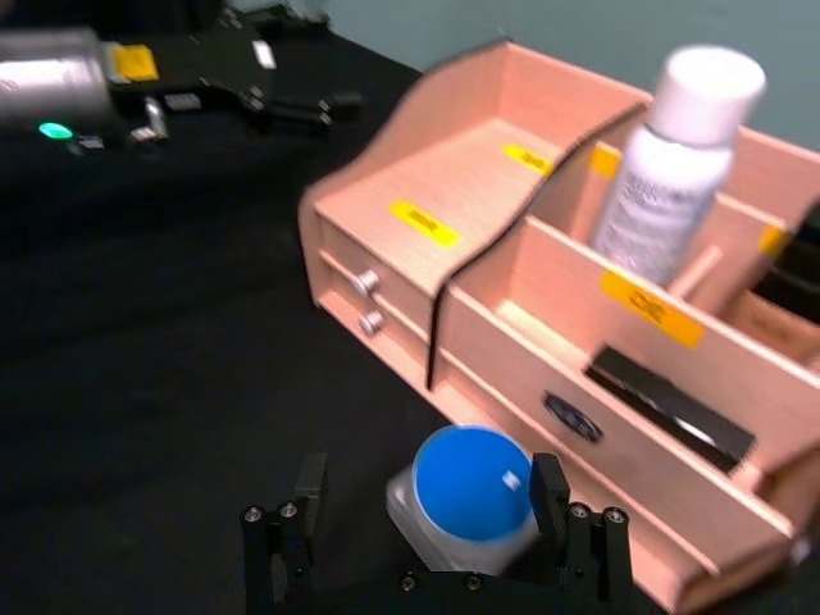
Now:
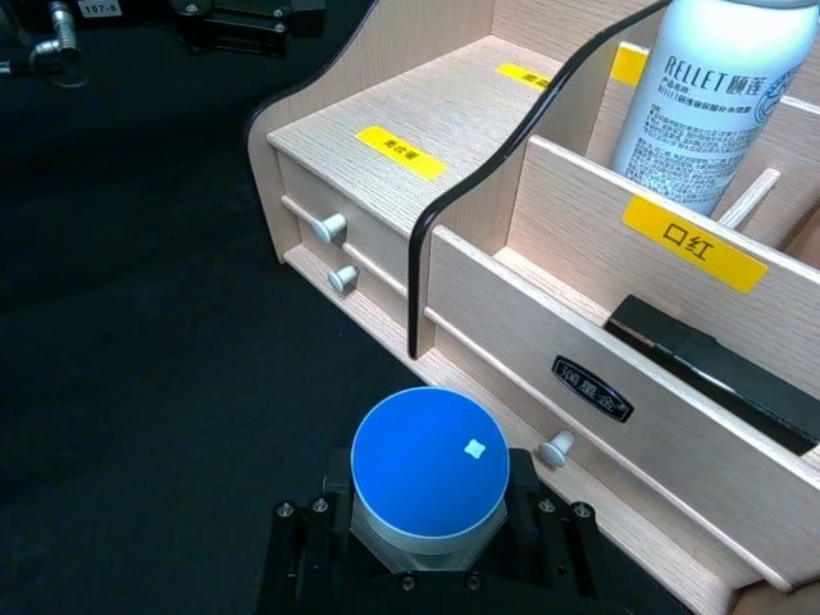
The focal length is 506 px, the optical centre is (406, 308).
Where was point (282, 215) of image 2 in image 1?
[320, 268]
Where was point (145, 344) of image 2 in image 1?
[204, 373]
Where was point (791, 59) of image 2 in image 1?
[713, 182]
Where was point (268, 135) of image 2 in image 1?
[314, 204]
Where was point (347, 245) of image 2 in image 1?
[378, 296]
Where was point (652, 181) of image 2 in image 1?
[620, 257]
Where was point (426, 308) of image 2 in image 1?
[442, 351]
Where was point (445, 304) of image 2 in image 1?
[458, 349]
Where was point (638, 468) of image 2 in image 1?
[609, 482]
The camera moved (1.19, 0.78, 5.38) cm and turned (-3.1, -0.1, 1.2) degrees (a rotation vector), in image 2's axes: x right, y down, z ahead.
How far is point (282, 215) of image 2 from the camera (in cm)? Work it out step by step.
Match in image 1: (320, 268)
Lens distortion: small
With the camera's turn undone = (320, 268) rotated by (3.1, 0.1, -1.2) degrees = (319, 242)
Shift in x = 319 - 282 = 37 px
Pixels from centre = 319 - 406 = -87 px
Depth = (focal length * move right - pixels from centre * move ahead) / shift = (506 * 1.19 - (-87) * 5.38) / 37 = (602.14 - (-468.06)) / 37 = 1070.2 / 37 = 28.9 cm
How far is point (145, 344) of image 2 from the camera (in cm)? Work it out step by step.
Match in image 1: (204, 373)
Lens distortion: small
With the camera's turn undone = (204, 373) rotated by (3.1, 0.1, -1.2) degrees = (207, 349)
Shift in x = 207 - 145 = 62 px
Pixels from centre = 207 - 406 = -199 px
Depth = (focal length * move right - pixels from centre * move ahead) / shift = (506 * 1.19 - (-199) * 5.38) / 62 = (602.14 - (-1070.62)) / 62 = 1672.76 / 62 = 27.0 cm
